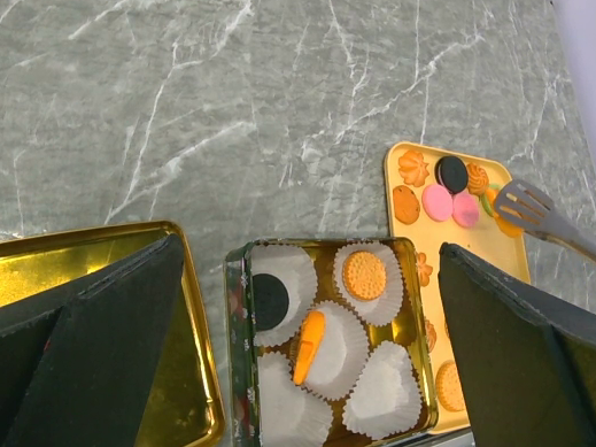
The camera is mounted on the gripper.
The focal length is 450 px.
The black cookie, relative to the gripper: left side or right side? Tell me briefly.
Answer: My answer: left.
Would the hand remain short of the black cookie following a 200 millimeters forward move along its axis?
Answer: no
